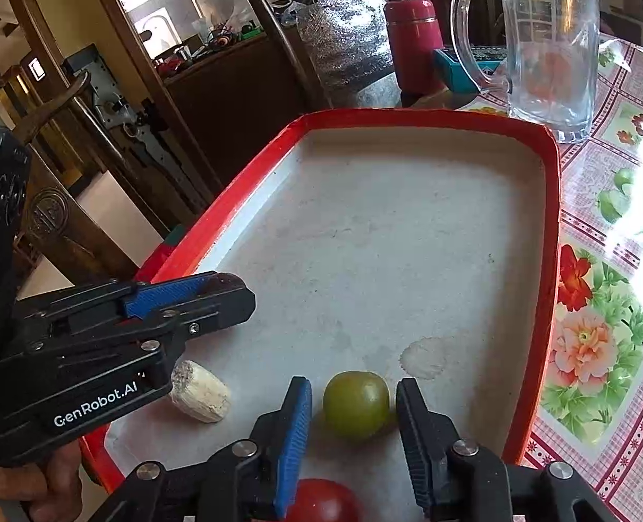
Is distance camera to the red tomato at pixel column 316, row 519 smaller than 30mm?
Answer: no
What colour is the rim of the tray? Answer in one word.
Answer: Red
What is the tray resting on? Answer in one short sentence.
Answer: The tray is on a table covered with a floral tablecloth.
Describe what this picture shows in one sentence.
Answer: Black and blue grippers reach over a tray holding a round green fruit, a shiny red fruit and a pale chunk, with a glass mug and a bottle behind it.
